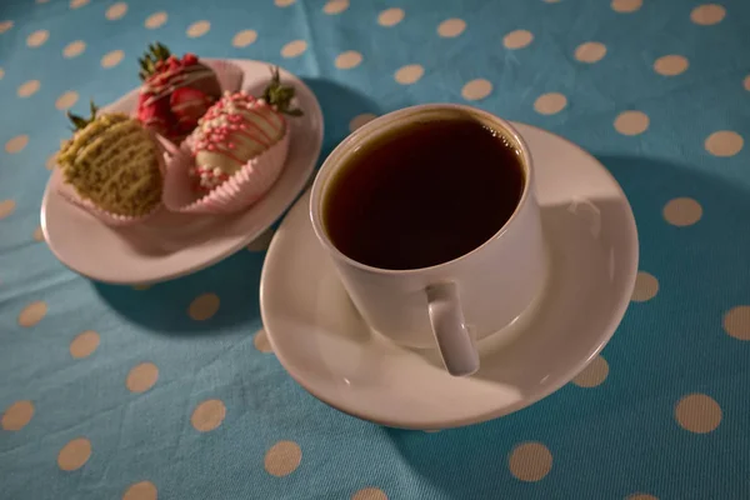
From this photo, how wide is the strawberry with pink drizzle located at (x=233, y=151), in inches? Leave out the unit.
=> 1.6
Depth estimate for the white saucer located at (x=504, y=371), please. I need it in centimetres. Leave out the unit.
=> 33.0
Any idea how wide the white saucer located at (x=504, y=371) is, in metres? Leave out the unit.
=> 0.125
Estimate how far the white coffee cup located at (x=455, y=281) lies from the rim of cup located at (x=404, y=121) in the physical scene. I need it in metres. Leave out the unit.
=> 0.069
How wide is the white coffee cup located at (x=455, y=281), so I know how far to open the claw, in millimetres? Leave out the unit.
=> 86
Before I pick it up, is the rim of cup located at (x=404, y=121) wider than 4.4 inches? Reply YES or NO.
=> NO
